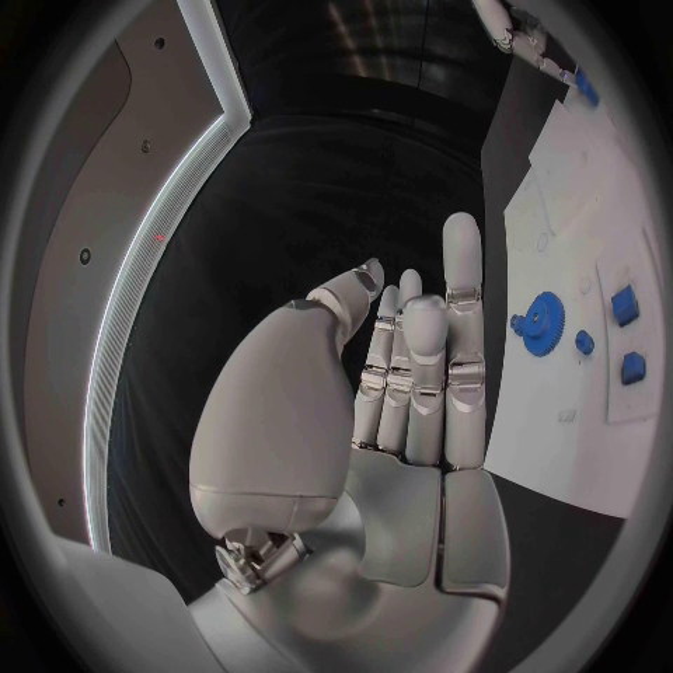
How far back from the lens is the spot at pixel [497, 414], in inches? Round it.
8 inches
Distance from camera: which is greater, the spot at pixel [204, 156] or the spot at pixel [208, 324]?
the spot at pixel [204, 156]
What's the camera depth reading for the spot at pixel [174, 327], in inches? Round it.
28 inches
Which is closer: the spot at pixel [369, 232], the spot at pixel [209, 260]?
the spot at pixel [369, 232]
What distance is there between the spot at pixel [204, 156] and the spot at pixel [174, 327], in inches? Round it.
37 inches
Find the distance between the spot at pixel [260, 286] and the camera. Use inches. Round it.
26 inches
